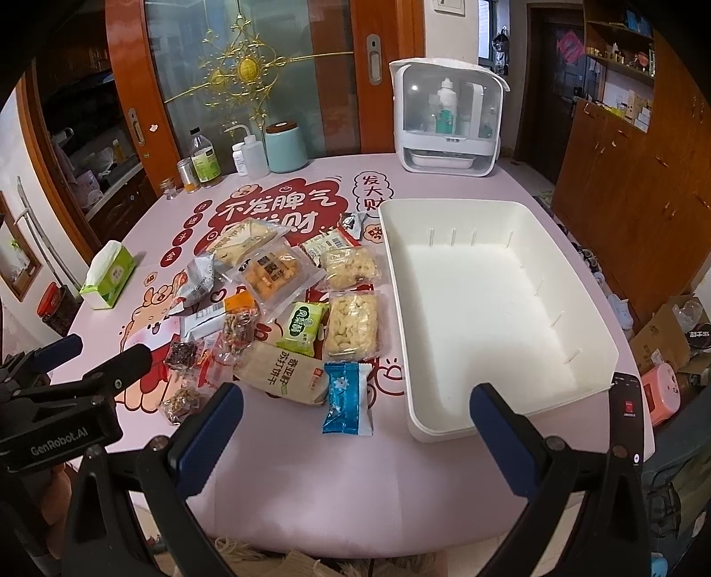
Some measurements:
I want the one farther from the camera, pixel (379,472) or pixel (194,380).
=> Pixel (194,380).
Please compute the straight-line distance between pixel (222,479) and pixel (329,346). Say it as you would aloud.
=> Twenty centimetres.
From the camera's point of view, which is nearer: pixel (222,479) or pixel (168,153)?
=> Pixel (222,479).
